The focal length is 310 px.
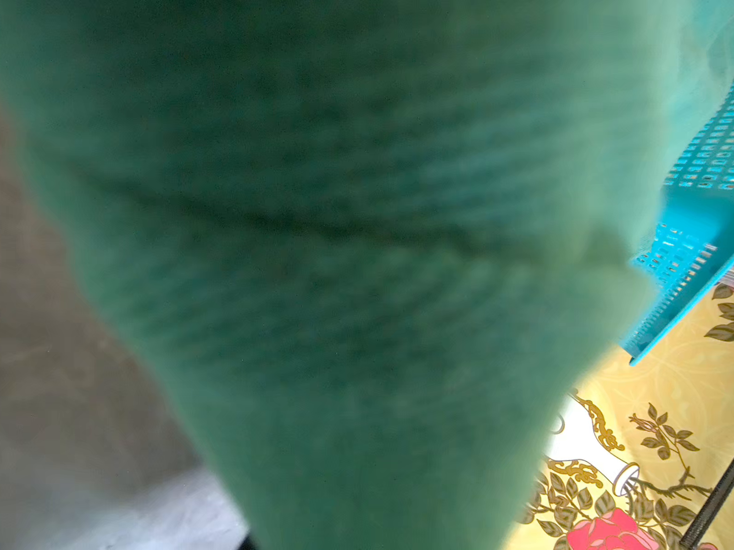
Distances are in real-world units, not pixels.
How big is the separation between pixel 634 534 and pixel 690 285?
0.503m

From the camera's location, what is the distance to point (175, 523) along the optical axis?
7.9 centimetres

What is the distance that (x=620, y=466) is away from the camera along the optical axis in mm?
652

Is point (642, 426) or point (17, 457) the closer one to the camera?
point (17, 457)

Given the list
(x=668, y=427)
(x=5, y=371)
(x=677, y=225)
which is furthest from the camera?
(x=668, y=427)

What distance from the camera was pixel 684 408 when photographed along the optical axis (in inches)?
24.96

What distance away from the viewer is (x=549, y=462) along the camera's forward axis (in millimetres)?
703

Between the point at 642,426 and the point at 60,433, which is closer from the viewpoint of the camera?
the point at 60,433

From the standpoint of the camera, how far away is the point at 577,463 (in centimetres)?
68.1

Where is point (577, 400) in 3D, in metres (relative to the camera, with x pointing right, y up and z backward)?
(0.446, -0.252, -0.709)

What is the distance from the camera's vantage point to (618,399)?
680 millimetres

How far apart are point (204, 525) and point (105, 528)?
3.1 cm

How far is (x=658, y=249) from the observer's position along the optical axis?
400 mm

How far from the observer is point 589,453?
2.221 ft

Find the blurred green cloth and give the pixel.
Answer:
[326,286]

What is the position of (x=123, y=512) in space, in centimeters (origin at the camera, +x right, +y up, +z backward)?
(-5.6, -5.1, -6.6)

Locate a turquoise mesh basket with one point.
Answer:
(718,190)

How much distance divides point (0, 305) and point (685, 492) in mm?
910

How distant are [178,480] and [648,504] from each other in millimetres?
858
